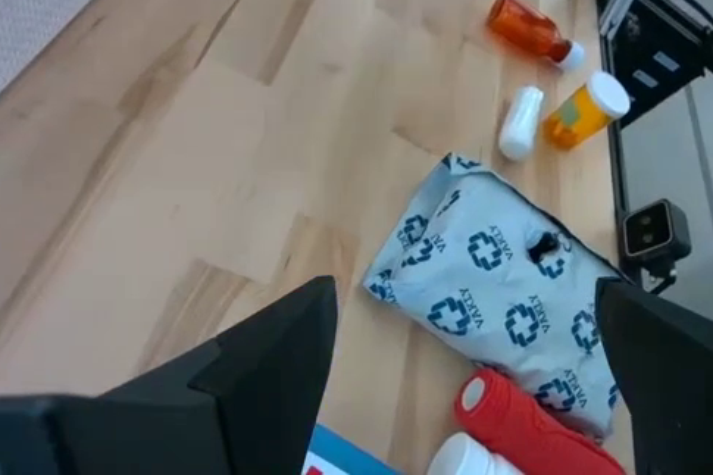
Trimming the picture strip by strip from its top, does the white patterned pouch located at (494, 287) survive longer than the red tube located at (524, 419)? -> No.
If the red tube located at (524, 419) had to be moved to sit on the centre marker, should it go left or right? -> Left.
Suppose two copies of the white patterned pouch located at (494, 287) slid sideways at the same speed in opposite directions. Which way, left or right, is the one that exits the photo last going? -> Left.
